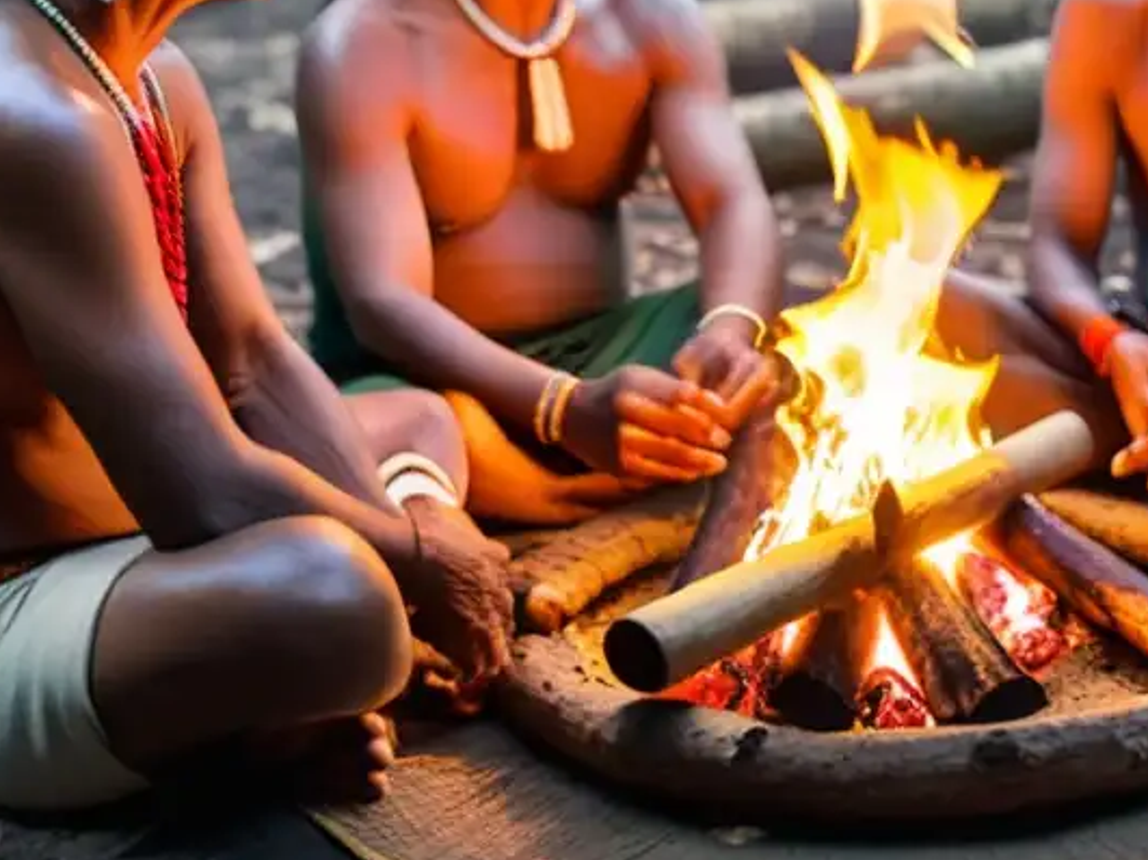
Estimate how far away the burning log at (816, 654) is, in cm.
325.0
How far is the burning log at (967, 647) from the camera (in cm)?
321.1
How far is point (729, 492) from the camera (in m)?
3.666
